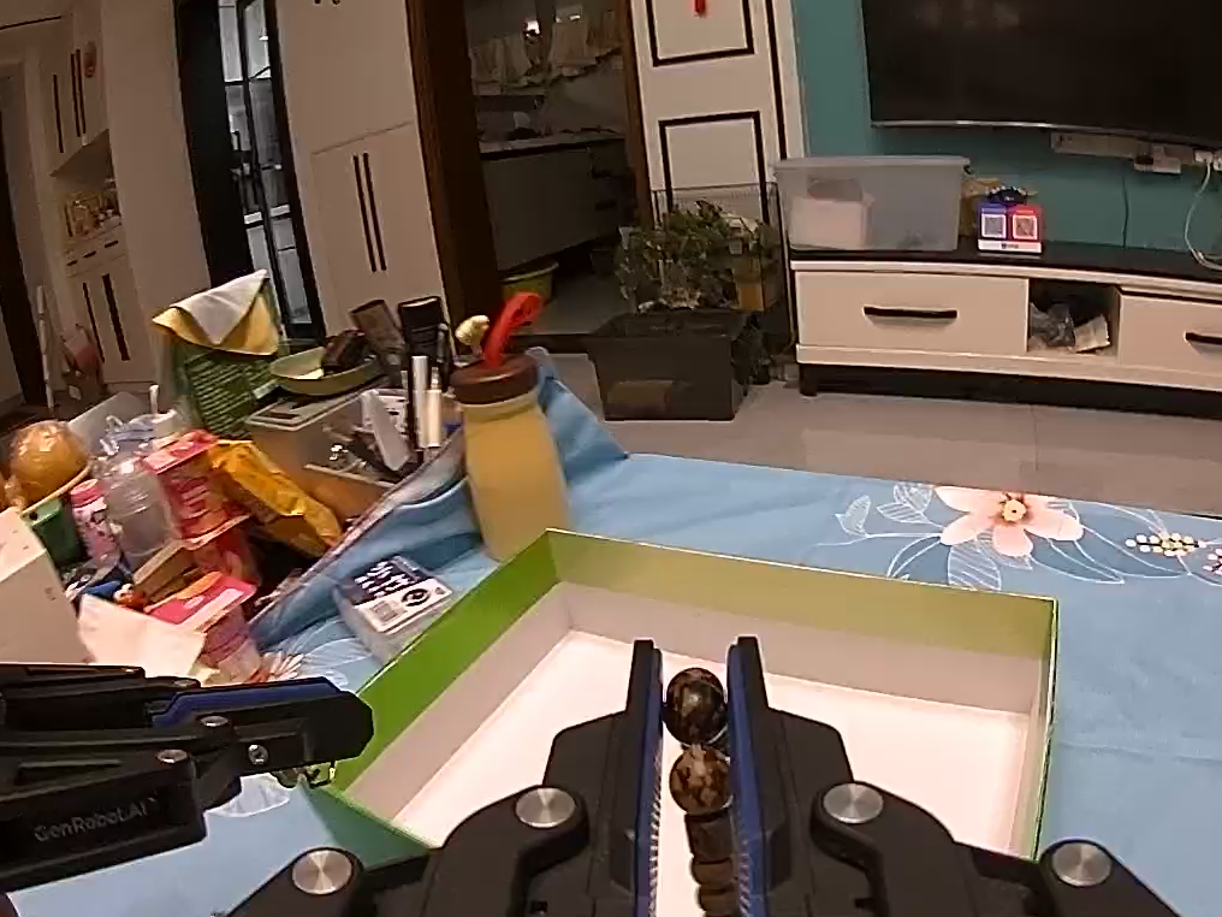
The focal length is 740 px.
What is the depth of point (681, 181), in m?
2.16
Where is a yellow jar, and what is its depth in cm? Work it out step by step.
Pixel: (520, 497)
Endpoints: (465, 468), (554, 446)
Size in the image = √((554 - 465)² + (468 - 446)²) = 92 px
Real size ≈ 6.6 cm
Depth = focal length · real size / size in the image = 740 · 6.6 / 92 = 53.1 cm
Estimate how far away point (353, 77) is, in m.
2.40
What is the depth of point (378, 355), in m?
0.62
